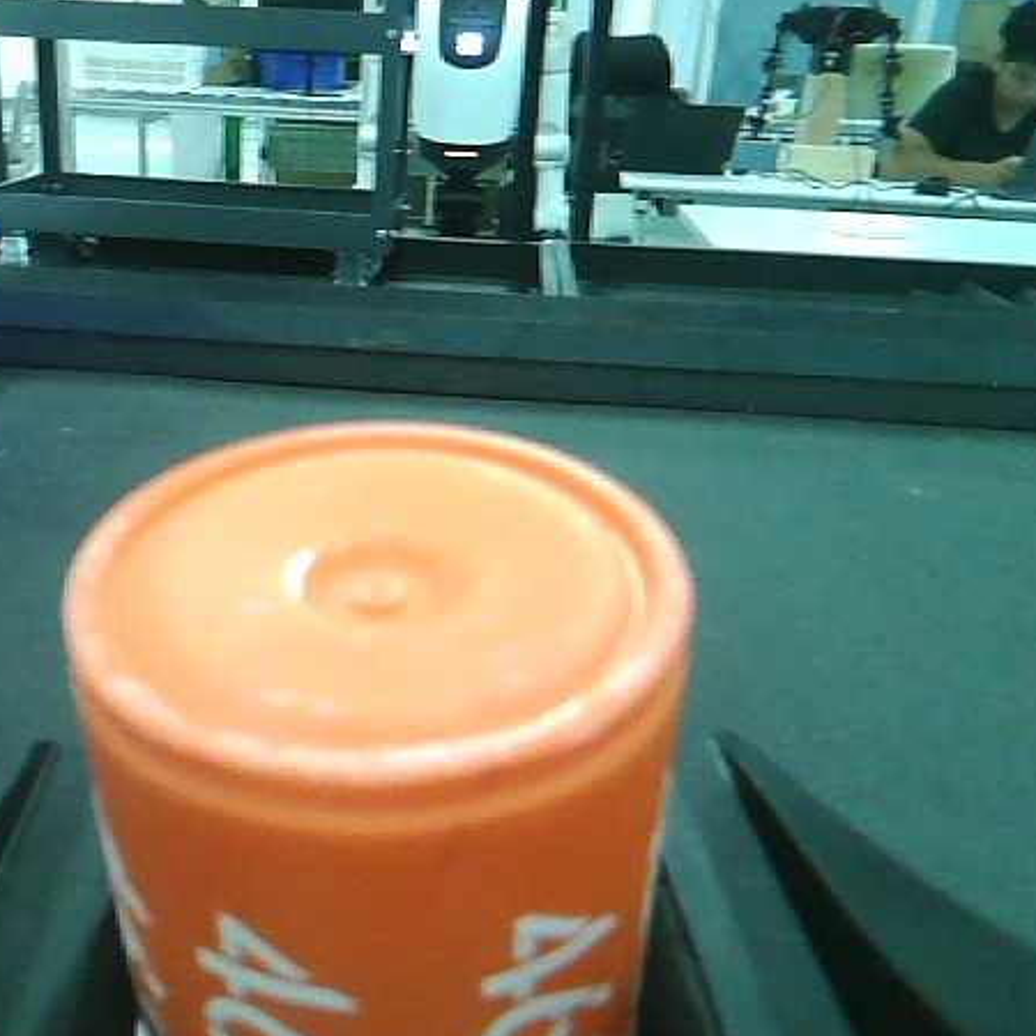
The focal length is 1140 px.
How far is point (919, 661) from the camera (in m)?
0.679
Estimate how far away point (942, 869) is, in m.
0.513
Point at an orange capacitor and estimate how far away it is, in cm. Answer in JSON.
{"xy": [374, 751], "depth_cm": 7.2}
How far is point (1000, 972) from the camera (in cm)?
7.2
